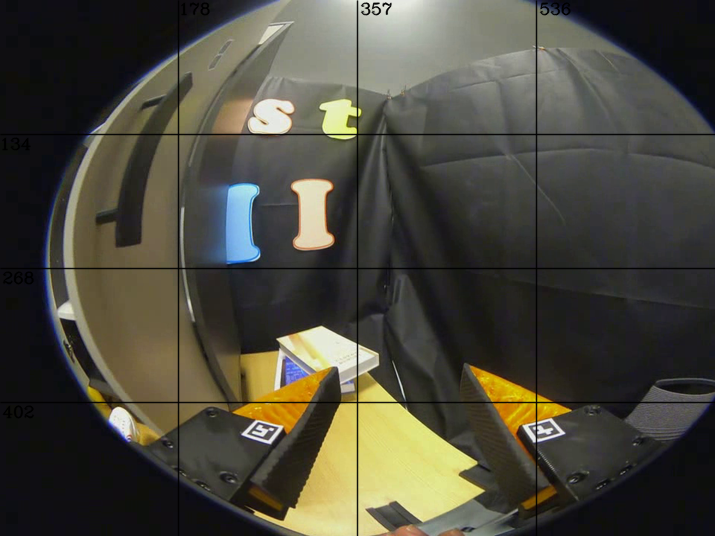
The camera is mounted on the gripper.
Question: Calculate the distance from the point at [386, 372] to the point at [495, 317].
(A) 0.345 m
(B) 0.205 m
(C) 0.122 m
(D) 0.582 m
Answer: D

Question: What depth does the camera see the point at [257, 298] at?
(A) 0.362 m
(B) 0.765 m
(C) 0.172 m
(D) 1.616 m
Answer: B

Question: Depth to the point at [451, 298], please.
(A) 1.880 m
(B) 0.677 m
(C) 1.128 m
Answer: B

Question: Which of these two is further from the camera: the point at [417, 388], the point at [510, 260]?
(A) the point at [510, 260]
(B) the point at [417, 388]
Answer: B

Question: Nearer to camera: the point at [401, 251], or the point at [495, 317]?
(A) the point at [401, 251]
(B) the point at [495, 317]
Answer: B

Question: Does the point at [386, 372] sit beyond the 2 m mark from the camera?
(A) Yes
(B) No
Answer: B

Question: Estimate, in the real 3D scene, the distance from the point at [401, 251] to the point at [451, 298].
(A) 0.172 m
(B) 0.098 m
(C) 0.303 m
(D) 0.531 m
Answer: C

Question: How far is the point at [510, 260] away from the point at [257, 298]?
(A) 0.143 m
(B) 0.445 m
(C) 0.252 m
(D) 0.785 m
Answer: D

